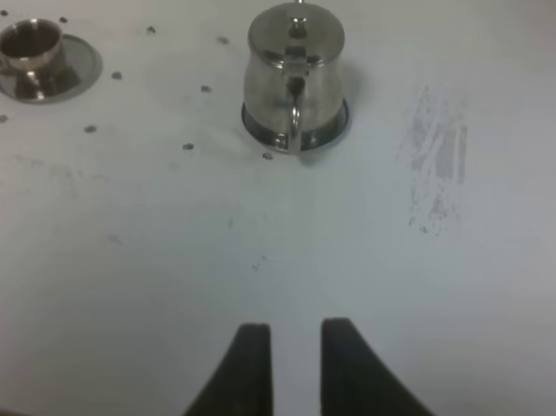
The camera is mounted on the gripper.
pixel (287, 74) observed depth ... 16.7in
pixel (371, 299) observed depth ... 15.9in
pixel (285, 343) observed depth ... 15.1in
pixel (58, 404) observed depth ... 14.1in
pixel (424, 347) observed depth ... 15.0in
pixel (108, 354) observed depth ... 14.9in
